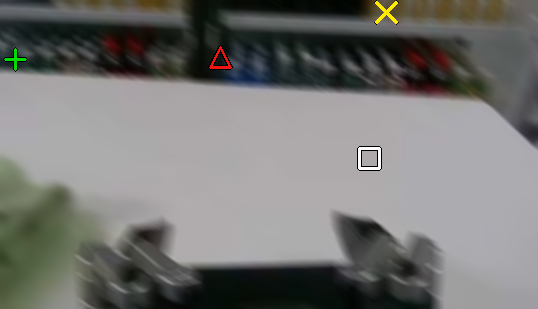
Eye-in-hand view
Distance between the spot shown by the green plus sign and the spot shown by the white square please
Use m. 1.30 meters.
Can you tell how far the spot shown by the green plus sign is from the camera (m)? 1.32 meters.
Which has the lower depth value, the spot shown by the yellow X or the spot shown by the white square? The spot shown by the white square.
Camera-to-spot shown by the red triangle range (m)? 1.30 meters.
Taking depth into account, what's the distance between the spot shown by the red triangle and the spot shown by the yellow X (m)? 0.52 meters.
